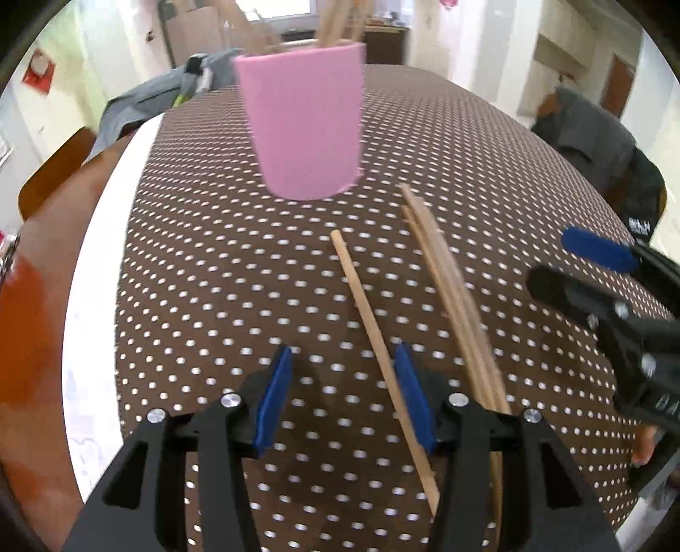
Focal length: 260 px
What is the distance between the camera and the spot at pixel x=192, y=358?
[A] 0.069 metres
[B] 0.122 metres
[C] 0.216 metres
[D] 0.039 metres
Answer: [B]
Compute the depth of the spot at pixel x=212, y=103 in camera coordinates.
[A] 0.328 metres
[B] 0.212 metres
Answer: [A]
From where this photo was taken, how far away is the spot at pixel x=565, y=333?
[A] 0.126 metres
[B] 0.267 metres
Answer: [A]
